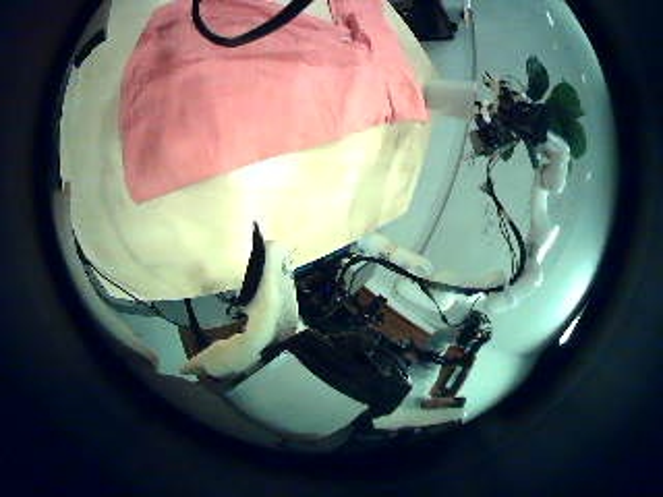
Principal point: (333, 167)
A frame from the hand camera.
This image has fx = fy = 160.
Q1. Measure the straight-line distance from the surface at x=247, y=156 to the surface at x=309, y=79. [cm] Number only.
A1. 14.9

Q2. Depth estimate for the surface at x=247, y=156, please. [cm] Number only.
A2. 20.3

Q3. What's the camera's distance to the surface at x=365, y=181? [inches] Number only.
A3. 17.5

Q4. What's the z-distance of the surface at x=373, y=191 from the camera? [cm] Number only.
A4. 49.6

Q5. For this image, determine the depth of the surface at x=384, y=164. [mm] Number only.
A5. 488

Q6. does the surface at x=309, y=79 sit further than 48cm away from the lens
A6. no

